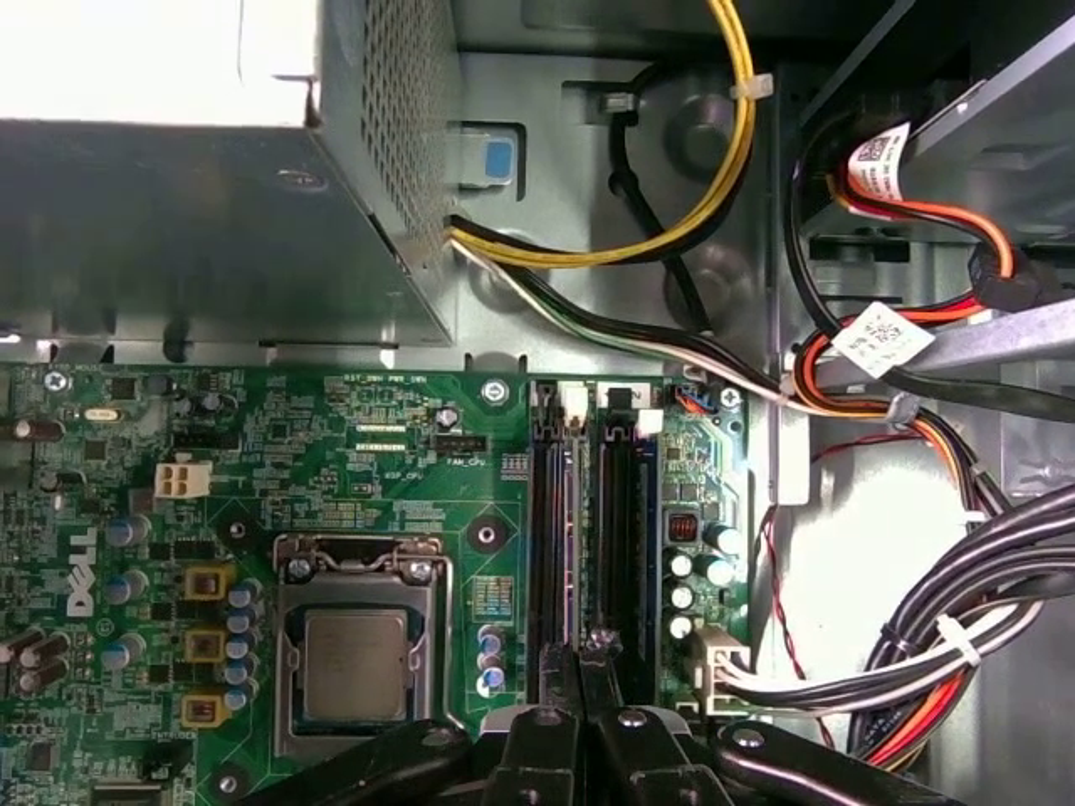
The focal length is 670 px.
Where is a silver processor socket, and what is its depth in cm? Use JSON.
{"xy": [355, 645], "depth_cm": 19.5}
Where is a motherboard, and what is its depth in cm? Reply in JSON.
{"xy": [385, 437], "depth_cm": 20.4}
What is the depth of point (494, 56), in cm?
22.1
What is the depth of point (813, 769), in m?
0.090
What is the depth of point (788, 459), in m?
0.213
